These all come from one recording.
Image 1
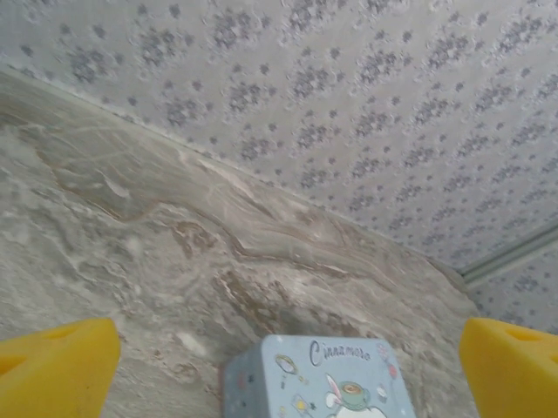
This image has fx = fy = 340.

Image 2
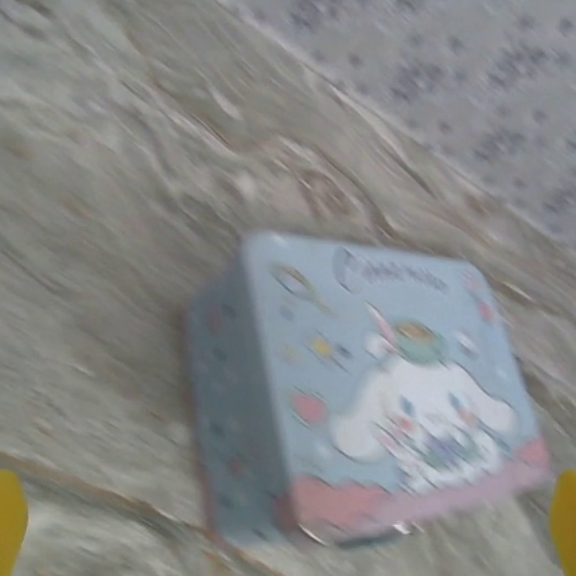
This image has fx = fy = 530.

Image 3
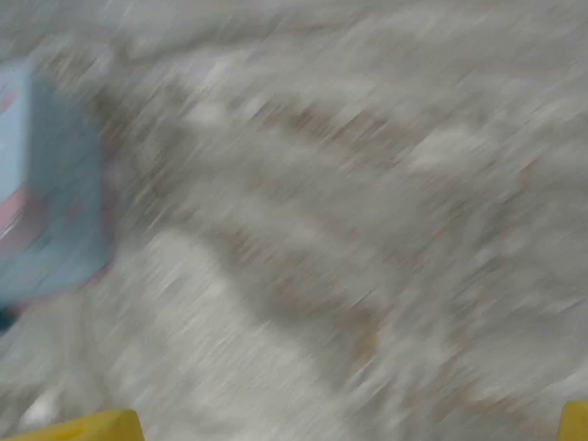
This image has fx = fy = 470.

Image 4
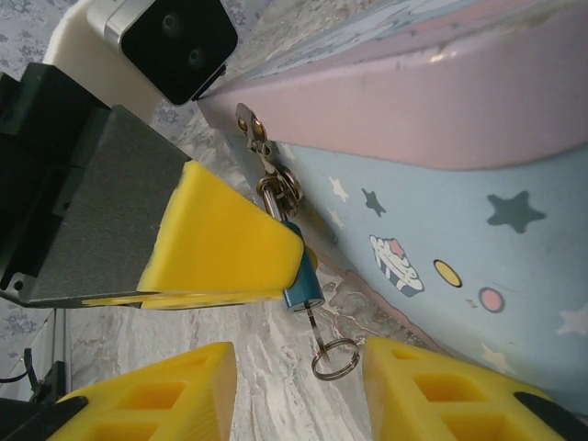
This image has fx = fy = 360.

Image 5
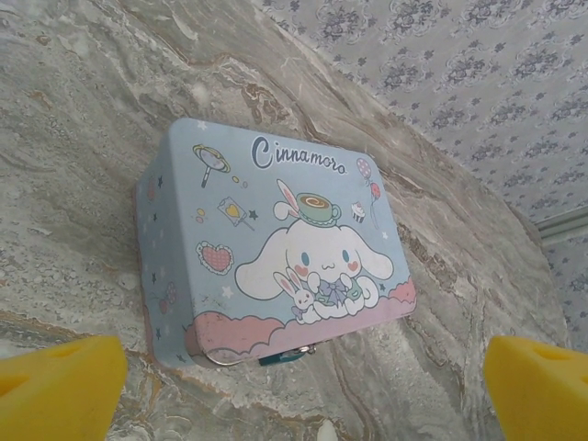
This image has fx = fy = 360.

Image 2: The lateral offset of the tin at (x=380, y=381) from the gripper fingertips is 0.04 m right.
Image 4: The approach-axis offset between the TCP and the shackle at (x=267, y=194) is 0.04 m.
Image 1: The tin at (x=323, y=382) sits 0.23 m from the gripper's fingertips.
